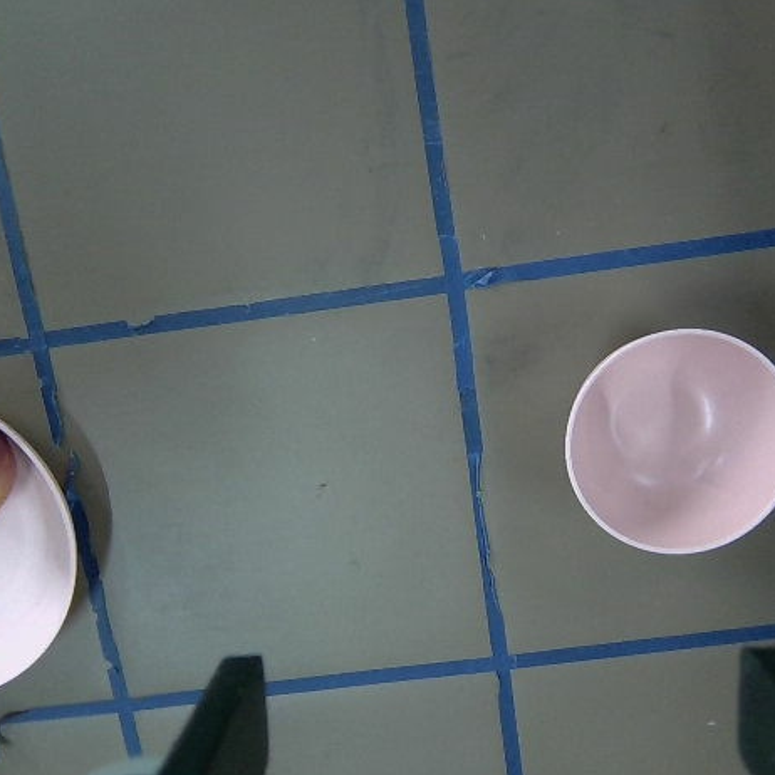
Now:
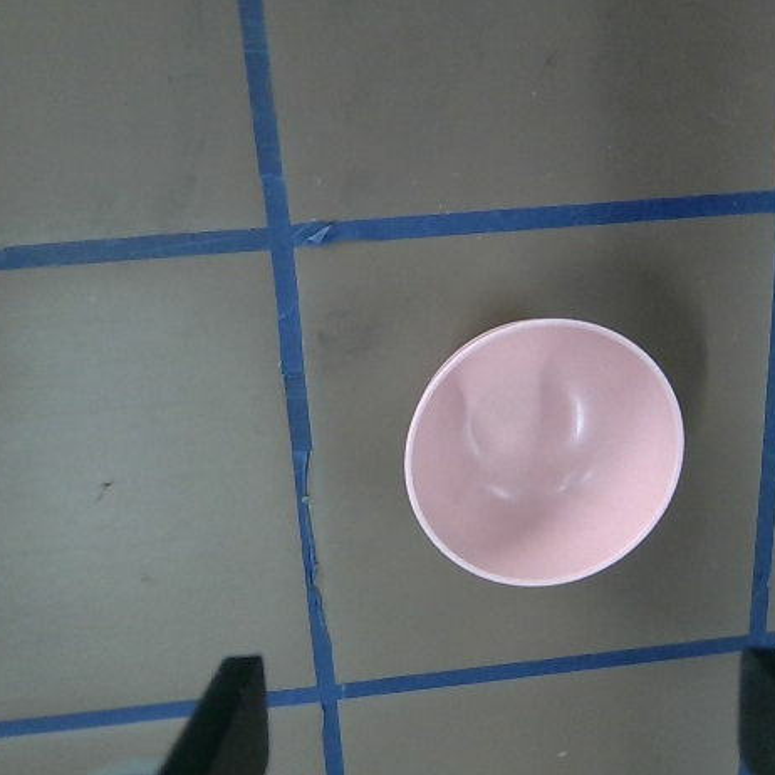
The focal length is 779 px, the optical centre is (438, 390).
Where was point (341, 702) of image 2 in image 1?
[513, 671]
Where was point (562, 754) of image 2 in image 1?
[711, 723]
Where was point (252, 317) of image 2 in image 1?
[434, 347]
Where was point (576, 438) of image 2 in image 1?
[706, 433]
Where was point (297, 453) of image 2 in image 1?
[471, 455]
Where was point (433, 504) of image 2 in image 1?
[589, 488]
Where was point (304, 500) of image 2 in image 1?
[478, 495]
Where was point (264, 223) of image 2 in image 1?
[441, 273]
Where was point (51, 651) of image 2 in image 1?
[279, 625]
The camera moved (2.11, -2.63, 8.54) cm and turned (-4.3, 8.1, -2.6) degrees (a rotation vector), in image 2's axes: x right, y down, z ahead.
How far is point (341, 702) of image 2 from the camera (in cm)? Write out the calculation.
Same point in image 1: (513, 671)
Lens distortion: small
With the camera's turn undone = (513, 671) rotated by (4.3, -8.1, 2.6) degrees = (391, 606)
Shift in y = 606 - 702 = -96 px
Pixels from centre = 606 - 390 = 216 px
Depth = (focal length × move down - pixels from centre × move ahead) / shift = (779 × (-2.63) - 216 × 8.54) / (-96) = (-2048.77 - 1844.64) / (-96) = -3893.41 / (-96) = 40.6 cm
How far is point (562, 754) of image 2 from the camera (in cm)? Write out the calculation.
Same point in image 1: (711, 723)
Lens distortion: small
With the camera's turn undone = (711, 723) rotated by (4.3, -8.1, 2.6) degrees = (574, 654)
Shift in y = 654 - 754 = -100 px
Pixels from centre = 654 - 390 = 264 px
Depth = (focal length × move down - pixels from centre × move ahead) / shift = (779 × (-2.63) - 264 × 8.54) / (-100) = (-2048.77 - 2254.56) / (-100) = -4303.33 / (-100) = 43.0 cm
